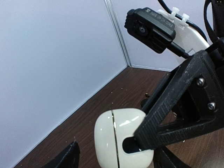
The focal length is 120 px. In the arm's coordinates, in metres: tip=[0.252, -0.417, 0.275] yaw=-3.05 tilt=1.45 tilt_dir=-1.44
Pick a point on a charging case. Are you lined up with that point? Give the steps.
Charging case: pixel (115, 136)
Going straight down, the gripper lands at: (116, 148)
Gap right in the image ≈ 0.007 m
Gap up in the image ≈ -0.005 m, after correcting for the viewing angle (in raw pixels, the point is above the landing spot)
Image right, in the arm's axes = (cos(yaw), sin(yaw)) = (cos(-3.05), sin(-3.05)) = (-0.996, -0.091)
Image up, in the arm's axes = (-sin(yaw), cos(yaw)) = (0.091, -0.996)
Move = gap right × image right + gap up × image up = 0.007 × (-0.996, -0.091) + (-0.005) × (0.091, -0.996) = (-0.007, 0.004) m
New position = tip + move = (0.252, -0.417) + (-0.007, 0.004) = (0.245, -0.413) m
Length of the move = √((-0.007)² + 0.004²) = 0.008 m
Lined up (within 0.02 m)? 0.008 < 0.02, so yes
